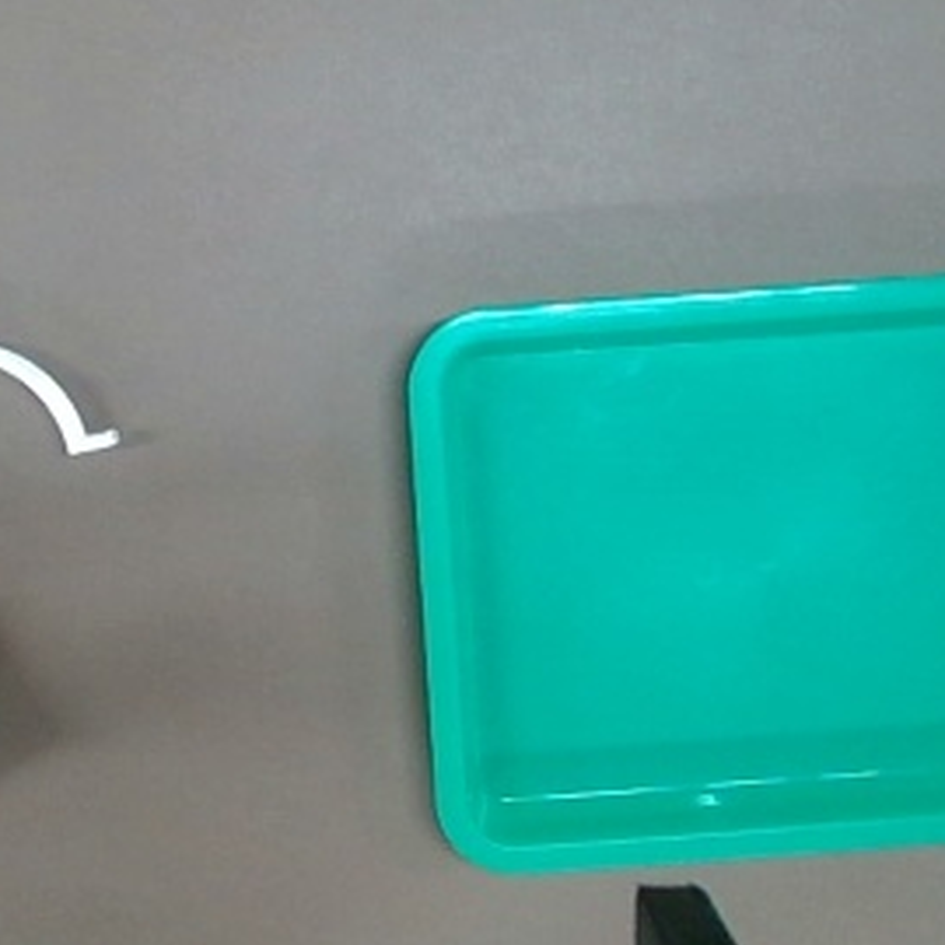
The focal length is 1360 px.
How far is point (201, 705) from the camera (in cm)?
65.1
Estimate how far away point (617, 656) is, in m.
0.65
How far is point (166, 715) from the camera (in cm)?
65.2
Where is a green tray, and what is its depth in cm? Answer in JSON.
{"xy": [789, 558], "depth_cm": 64.3}
